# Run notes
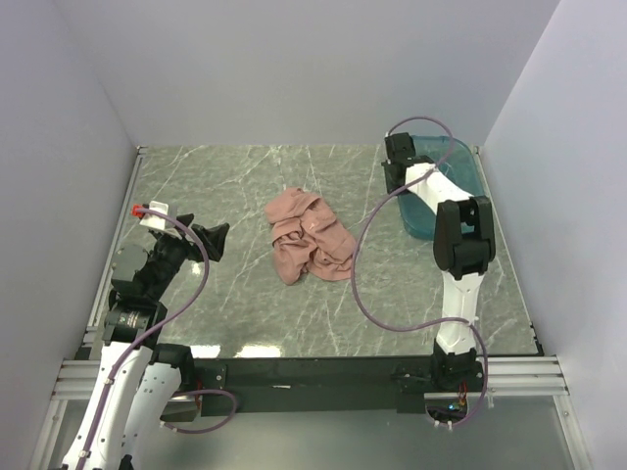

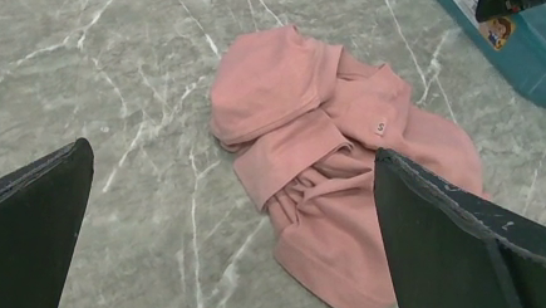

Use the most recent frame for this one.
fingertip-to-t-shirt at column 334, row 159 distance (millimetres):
282
